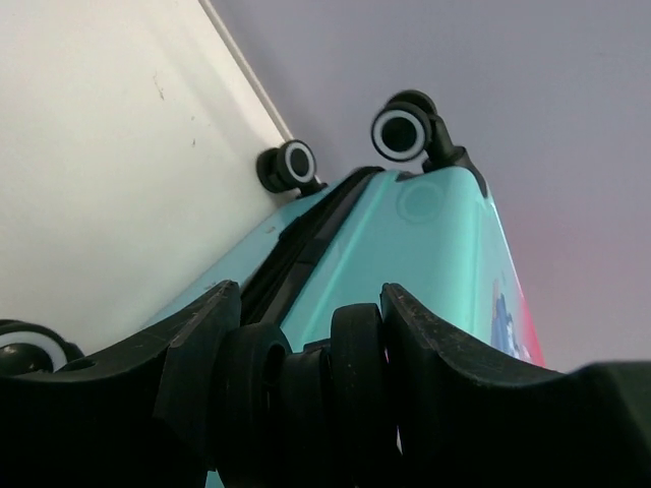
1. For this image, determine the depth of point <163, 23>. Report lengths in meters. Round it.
0.40 m or so.
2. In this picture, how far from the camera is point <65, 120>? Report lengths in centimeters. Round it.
About 30 cm from the camera.
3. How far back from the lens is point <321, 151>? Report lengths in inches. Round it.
Estimated at 22 in.
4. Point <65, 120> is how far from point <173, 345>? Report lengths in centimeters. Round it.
Close to 29 cm.
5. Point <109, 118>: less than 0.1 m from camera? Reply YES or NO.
NO
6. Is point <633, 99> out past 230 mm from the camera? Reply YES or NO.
YES
